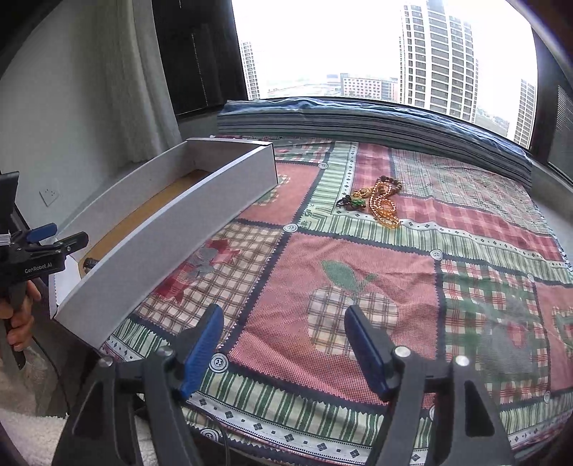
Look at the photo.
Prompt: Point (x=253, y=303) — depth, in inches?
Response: 10.8 inches

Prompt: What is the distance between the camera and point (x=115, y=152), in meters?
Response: 0.806 meters

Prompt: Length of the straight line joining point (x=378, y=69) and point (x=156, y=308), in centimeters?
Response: 93.1 centimeters

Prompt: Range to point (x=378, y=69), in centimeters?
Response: 53.6 centimeters

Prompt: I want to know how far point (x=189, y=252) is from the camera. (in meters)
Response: 0.346 meters

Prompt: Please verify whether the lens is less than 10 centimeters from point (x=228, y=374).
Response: No

